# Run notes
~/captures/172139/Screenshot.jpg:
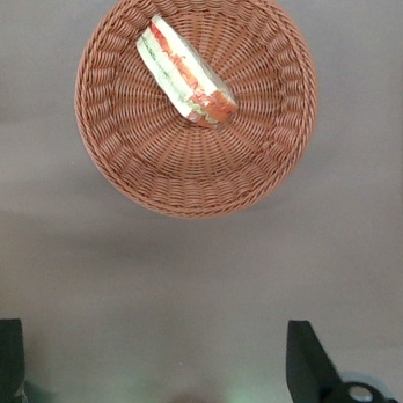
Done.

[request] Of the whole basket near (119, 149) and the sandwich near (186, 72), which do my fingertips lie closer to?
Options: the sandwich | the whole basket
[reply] the sandwich
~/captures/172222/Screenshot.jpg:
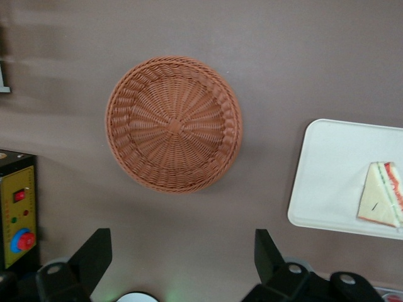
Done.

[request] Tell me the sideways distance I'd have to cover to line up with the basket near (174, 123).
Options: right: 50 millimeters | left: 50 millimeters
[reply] left: 50 millimeters
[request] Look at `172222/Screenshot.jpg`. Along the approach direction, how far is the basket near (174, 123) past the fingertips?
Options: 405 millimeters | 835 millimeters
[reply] 405 millimeters
